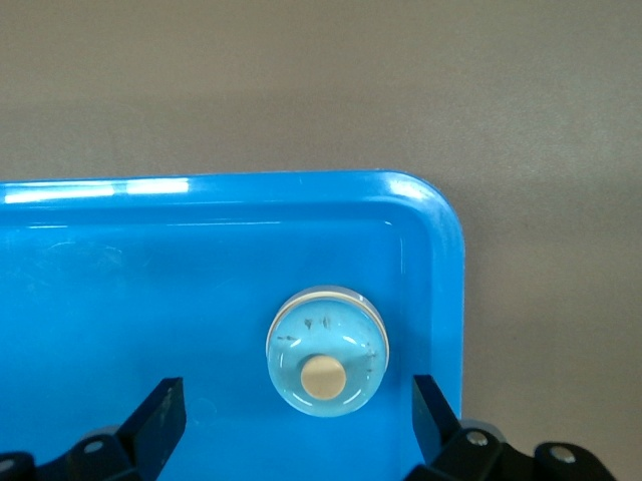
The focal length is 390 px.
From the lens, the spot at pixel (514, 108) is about 19.6 centimetres away.
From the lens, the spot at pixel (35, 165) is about 21.7 centimetres away.
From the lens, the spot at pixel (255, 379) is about 21.9 centimetres away.
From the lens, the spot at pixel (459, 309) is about 17.7 centimetres away.
